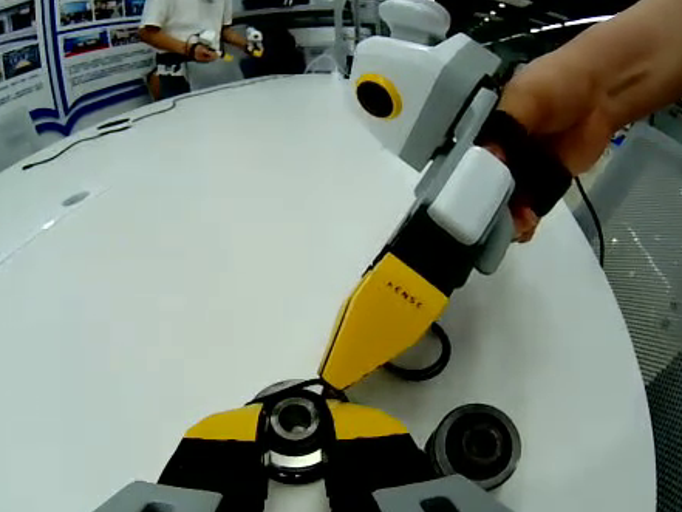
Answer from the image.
Work out how much farther the surface at 311,150 lies from the camera than the surface at 475,364 does. In cm, please. Roughly is fine. Return JSON. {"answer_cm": 27}
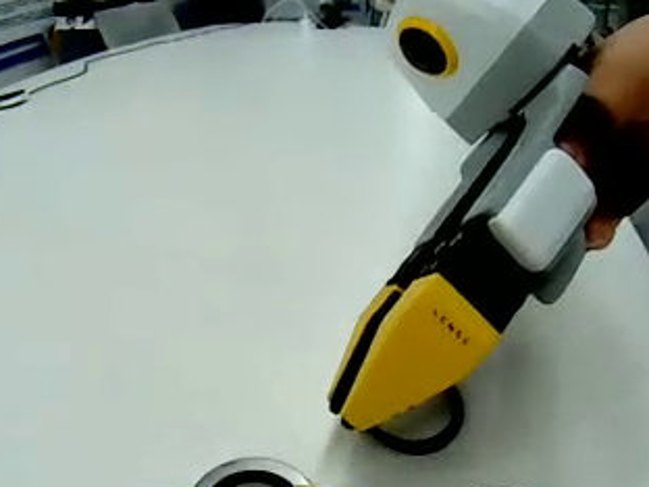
Work out how much farther the surface at 109,359 lies from the camera than the metal wheel located at 250,485 does. In cm, please. Roughly is fine. Return JSON. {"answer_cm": 6}
